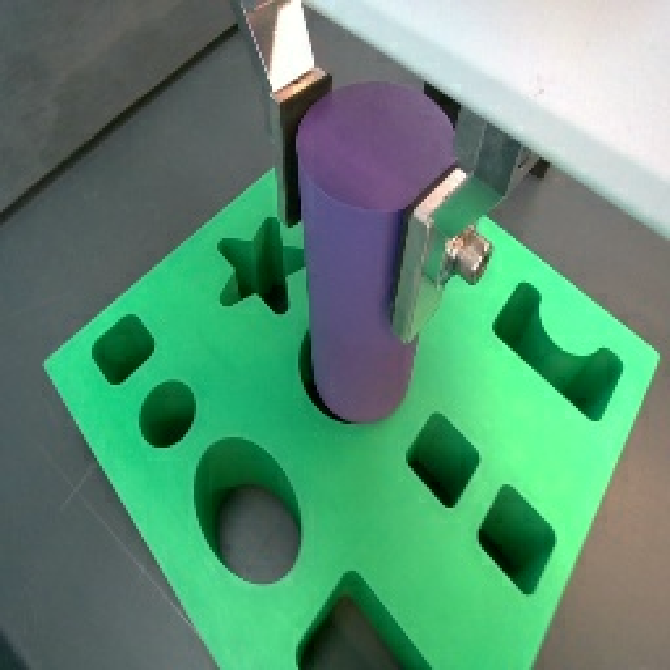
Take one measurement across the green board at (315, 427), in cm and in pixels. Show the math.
True size ≈ 25.3 cm
Edges: (82, 331), (586, 538)
Size in pixels = √((586 - 82)² + (538 - 331)²) = 545 px
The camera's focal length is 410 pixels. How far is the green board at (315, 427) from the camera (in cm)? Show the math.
Depth = focal length × true size / size in pixels = 410 × 25.3 / 545 = 19.0 cm
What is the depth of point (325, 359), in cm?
17.2
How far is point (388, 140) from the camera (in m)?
0.132
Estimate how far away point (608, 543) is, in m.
0.223
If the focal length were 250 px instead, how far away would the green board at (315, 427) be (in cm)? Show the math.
Depth = focal length × true size / size in pixels = 250 × 25.3 / 545 = 11.6 cm
